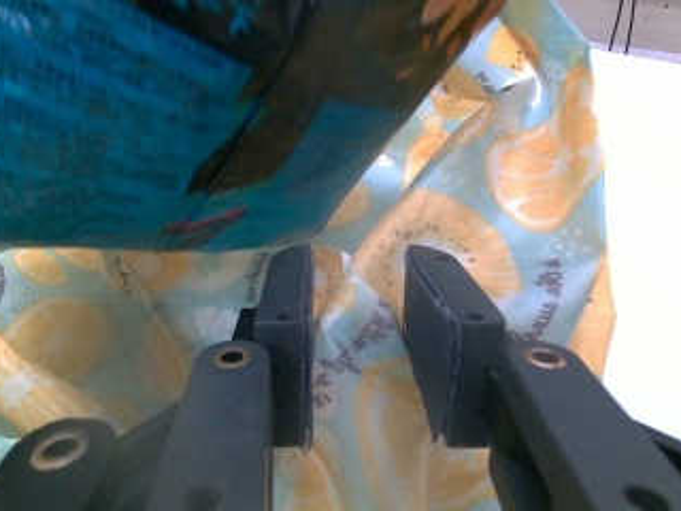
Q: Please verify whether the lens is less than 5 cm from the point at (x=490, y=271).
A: no
